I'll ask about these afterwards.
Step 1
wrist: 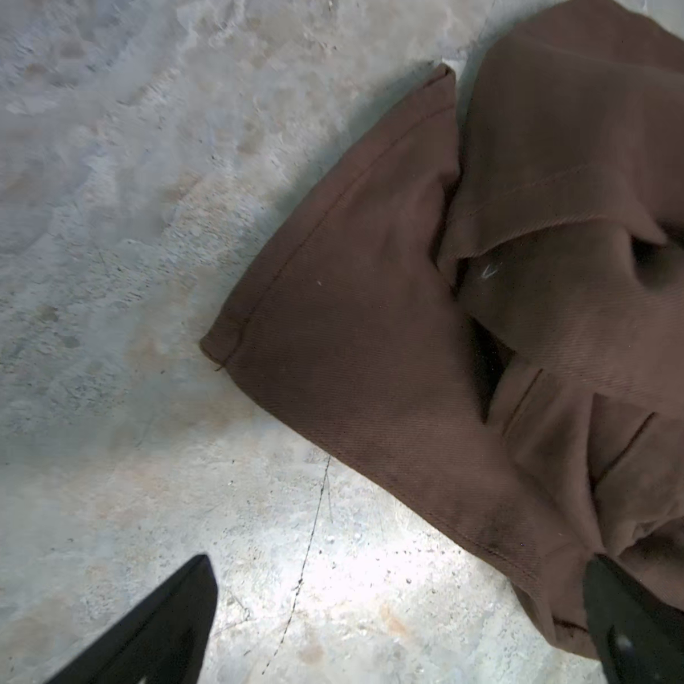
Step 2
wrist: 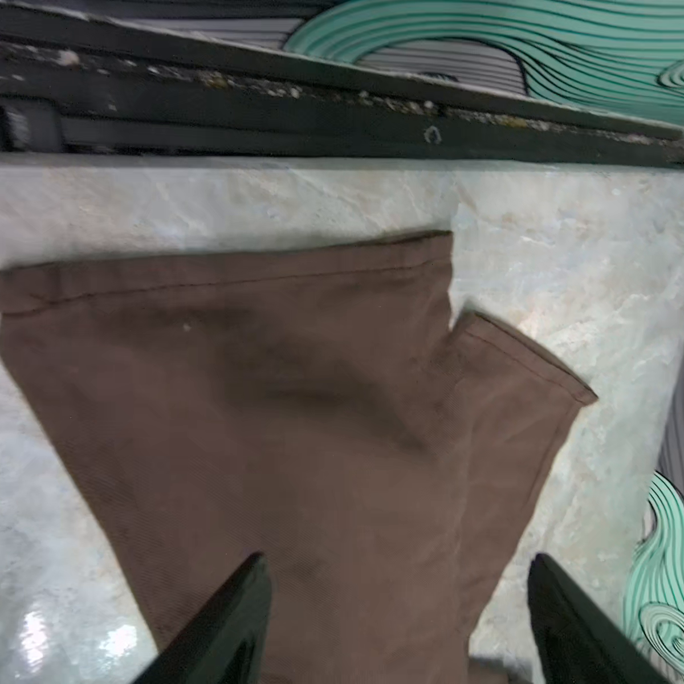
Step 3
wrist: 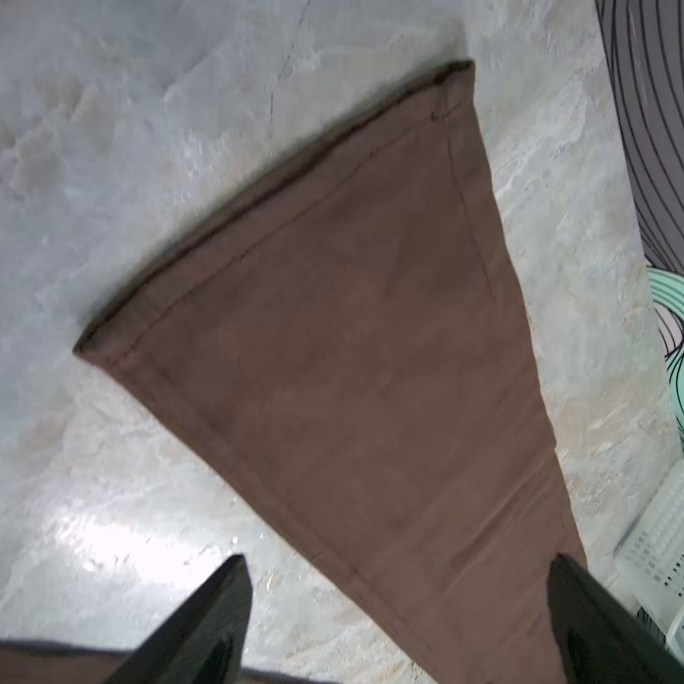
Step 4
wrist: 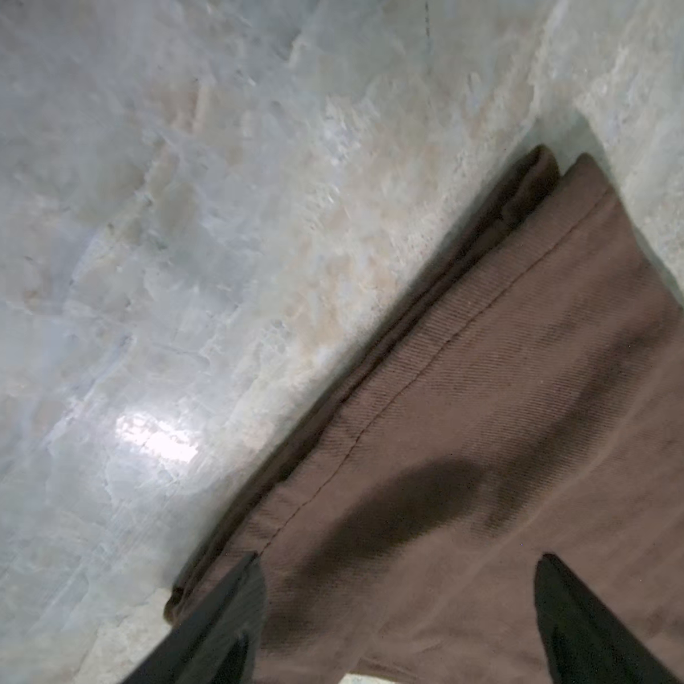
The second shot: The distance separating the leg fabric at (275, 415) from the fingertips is 12.3 cm.
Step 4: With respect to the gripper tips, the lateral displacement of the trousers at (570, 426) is 7.8 cm right.
